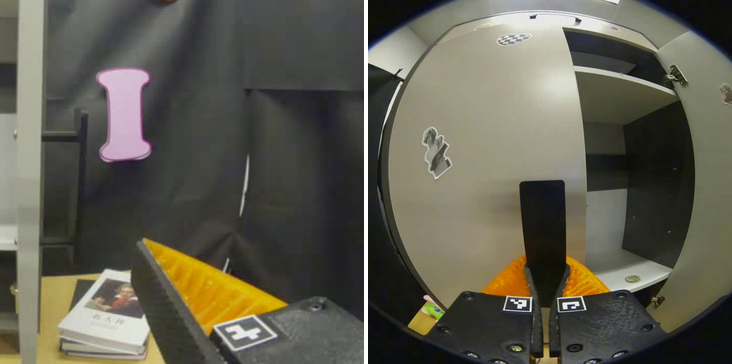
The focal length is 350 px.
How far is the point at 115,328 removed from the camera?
66.3 centimetres

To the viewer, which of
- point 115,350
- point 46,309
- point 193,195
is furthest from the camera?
point 193,195

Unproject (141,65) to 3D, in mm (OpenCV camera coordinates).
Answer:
(-113, -411, 1014)

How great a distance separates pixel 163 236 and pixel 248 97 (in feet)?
2.076

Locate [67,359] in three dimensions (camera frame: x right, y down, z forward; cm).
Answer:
(-19.9, 46.4, 65.3)

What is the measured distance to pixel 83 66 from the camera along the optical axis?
0.944 metres

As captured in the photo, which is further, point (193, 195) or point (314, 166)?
point (193, 195)

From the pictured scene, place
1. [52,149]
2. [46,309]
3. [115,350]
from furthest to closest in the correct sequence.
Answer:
[52,149] > [46,309] > [115,350]

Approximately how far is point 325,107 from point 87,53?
2.436ft

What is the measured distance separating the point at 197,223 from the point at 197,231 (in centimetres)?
4.2

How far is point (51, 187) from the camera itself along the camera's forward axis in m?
1.025

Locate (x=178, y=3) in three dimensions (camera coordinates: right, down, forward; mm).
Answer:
(35, -660, 1016)

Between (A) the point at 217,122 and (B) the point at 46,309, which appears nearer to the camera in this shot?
(B) the point at 46,309

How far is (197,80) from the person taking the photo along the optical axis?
1112mm

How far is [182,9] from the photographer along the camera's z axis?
1.017 m

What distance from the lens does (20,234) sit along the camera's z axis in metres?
0.209

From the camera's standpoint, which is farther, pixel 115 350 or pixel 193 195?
pixel 193 195

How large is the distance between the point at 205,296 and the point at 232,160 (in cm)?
114.5

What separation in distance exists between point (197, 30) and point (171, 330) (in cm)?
115.2

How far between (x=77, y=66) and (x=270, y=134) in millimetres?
681

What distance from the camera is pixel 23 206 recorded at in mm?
203

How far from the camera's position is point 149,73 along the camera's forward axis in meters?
1.030

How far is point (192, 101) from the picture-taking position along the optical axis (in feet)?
3.694
